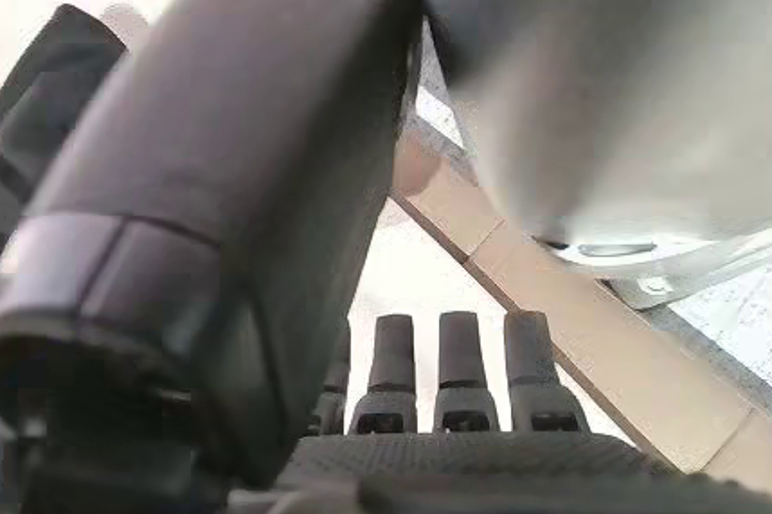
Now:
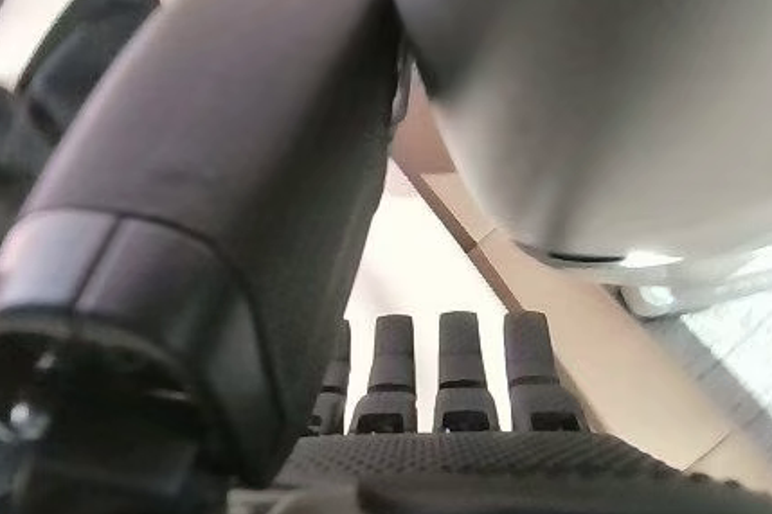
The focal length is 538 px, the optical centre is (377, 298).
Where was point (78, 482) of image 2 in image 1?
on the gripper
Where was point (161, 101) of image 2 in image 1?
moved
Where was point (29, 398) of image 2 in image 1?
on the gripper
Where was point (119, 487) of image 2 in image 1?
on the gripper
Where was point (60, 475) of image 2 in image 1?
on the gripper
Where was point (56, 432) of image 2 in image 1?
on the gripper
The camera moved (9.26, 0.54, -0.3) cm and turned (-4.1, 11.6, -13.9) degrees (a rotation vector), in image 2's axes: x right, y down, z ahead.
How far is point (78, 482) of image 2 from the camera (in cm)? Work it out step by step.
Same point in image 1: it moves with the camera, so can't triangulate
Estimated depth: about 5.2 cm
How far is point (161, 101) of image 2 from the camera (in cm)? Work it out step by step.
Same point in image 1: it moved, so can't triangulate
Estimated depth: about 6.0 cm
